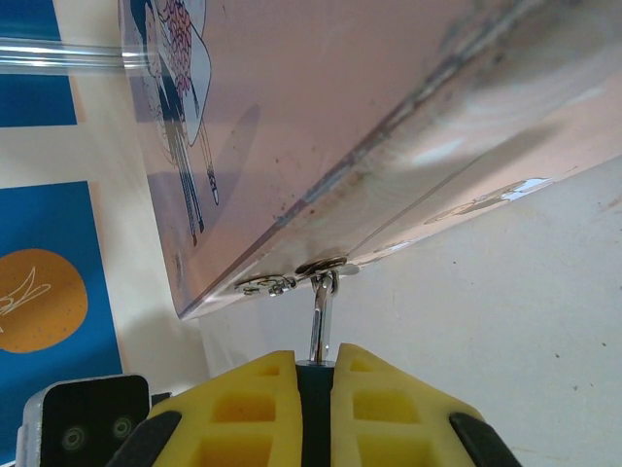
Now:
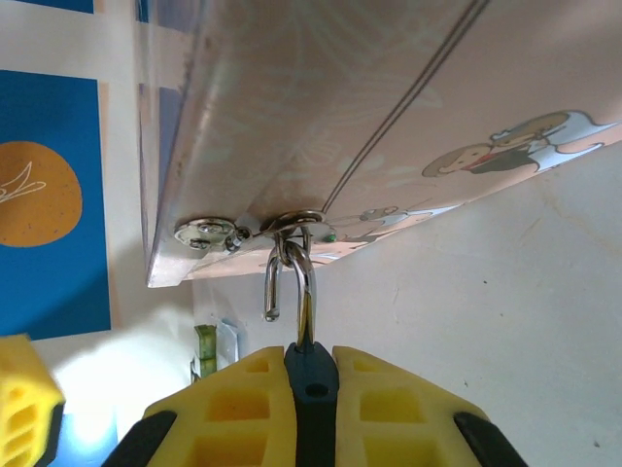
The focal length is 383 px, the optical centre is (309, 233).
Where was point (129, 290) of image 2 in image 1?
[144, 373]
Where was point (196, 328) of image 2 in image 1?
hidden
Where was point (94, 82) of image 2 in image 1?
[85, 183]
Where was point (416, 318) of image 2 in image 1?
[409, 309]
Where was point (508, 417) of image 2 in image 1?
[492, 361]
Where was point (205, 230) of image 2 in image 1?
moved
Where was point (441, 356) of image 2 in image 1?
[434, 332]
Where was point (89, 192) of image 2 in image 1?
[93, 284]
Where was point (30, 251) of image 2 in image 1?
[43, 353]
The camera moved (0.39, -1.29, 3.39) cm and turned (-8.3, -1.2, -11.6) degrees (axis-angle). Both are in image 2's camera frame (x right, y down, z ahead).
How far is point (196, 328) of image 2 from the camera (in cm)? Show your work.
In image 1: hidden, so can't triangulate
Depth: about 46.4 cm
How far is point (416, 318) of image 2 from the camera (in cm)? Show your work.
In image 1: (409, 309)
Lens distortion: small
With the camera's turn undone = (409, 309) rotated by (8.3, 1.2, 11.6) degrees = (404, 272)
Shift in y = 272 - 318 = -46 px
Pixels from centre = 272 - 233 = 39 px
Depth = (focal length * move down - pixels from centre * move ahead) / shift = (383 * (-1.29) - 39 * 3.39) / (-46) = (-494.07 - 132.21) / (-46) = -626.28 / (-46) = 13.6 cm
